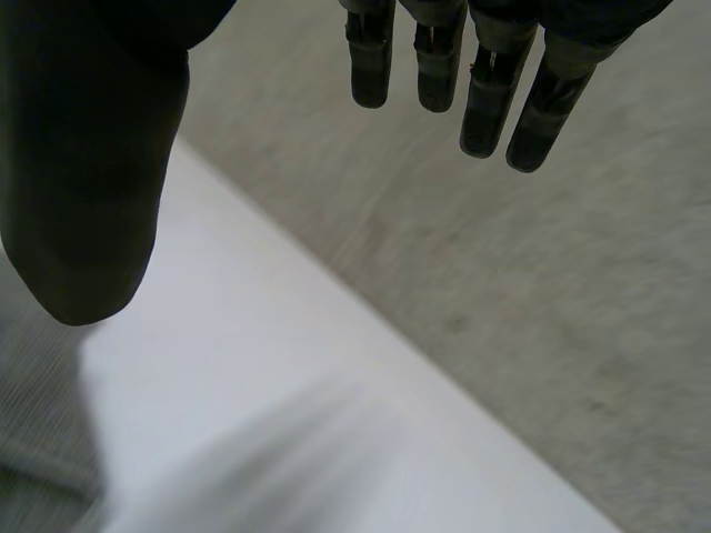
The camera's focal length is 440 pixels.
the surface at column 556, row 382 depth from viewpoint = 57 cm
the surface at column 458, row 328 camera range = 63 cm
depth at the surface at column 689, row 474 = 51 cm
the surface at column 408, row 49 camera range = 63 cm
the surface at column 488, row 500 depth value = 45 cm
farther from viewpoint the surface at column 280, row 109 vs the surface at column 518, row 503 = The surface at column 280, row 109
d(the surface at column 408, row 49, the surface at column 518, row 503) = 60 cm
3D distance between the surface at column 556, row 382 and the surface at column 689, row 474 = 17 cm
